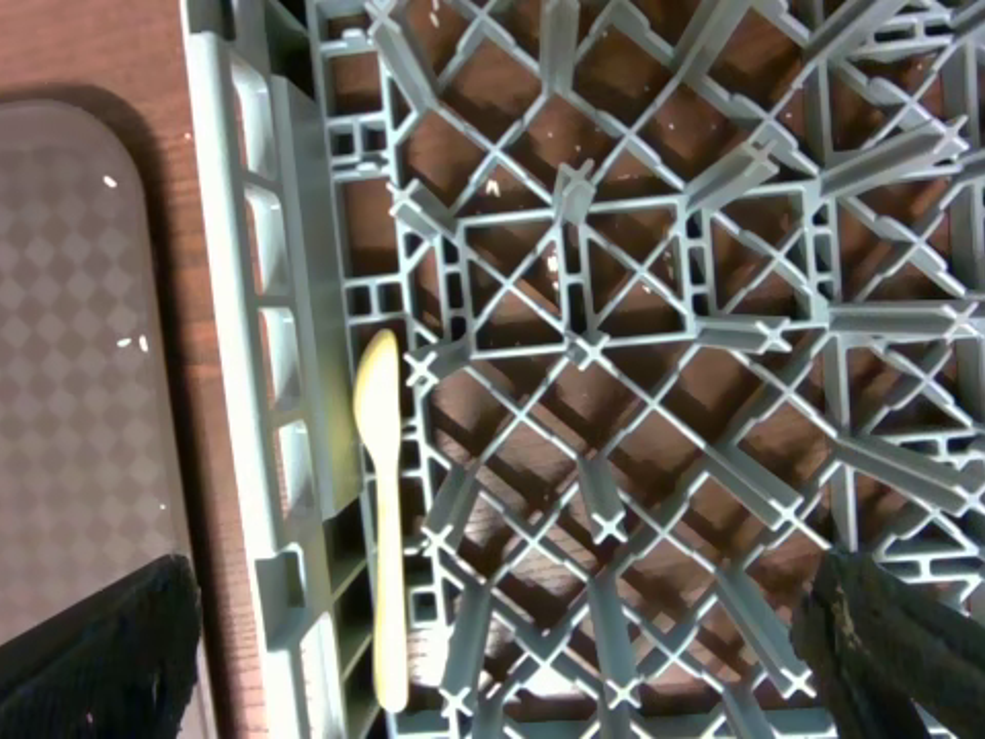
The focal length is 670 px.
(1) What left-right and up-down translation of the end effector aligns it with the grey rack at (284, 150), leaving depth alone? Use a full sentence.
Solution: To line the gripper up with the grey rack at (284, 150), it should move 2.9 inches to the left and 1.7 inches up.
(2) How deep is the grey rack at (284, 150) relative to the fingertips, in the gripper's pointing direction? Use a full sentence.
Solution: Only counting the approach direction, the grey rack at (284, 150) is forward of the fingertip plane by 6.9 inches.
(3) Determine if the end effector, advanced 3 inches along its pointing direction, would still be short of the yellow spoon at (380, 372). Yes or no?
Solution: yes
(4) Left or right: where is the yellow spoon at (380, 372) relative to the jaws? Use a full sentence.
Solution: The yellow spoon at (380, 372) is positioned to the gripper's left.
